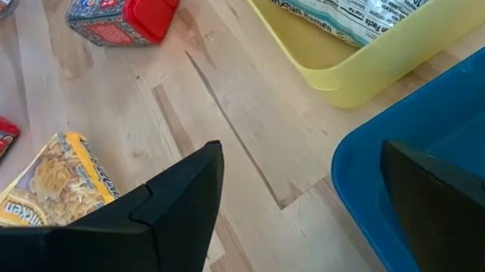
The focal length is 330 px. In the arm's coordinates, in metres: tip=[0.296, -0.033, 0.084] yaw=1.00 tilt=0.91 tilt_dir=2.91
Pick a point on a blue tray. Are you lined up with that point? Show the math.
Blue tray: pixel (464, 119)
Where the gripper would land if lowered vertically: (331, 178)
Error right in the image ≈ 0.062 m
Error up in the image ≈ 0.040 m
Image right, in the arm's axes = (cos(yaw), sin(yaw)) = (cos(1.00), sin(1.00)) = (0.540, 0.841)
Image up, in the arm's axes = (-sin(yaw), cos(yaw)) = (-0.841, 0.540)
Move = error right × image right + error up × image up = 0.062 × (0.540, 0.841) + 0.040 × (-0.841, 0.540) = (0.000, 0.074) m
Goal = tip + move = (0.296, -0.033) + (0.000, 0.074) = (0.296, 0.041) m
Distance to move = √(0.000² + 0.074²) = 0.074 m
Lined up (within 0.02 m)? 0.074 ≥ 0.02, so no
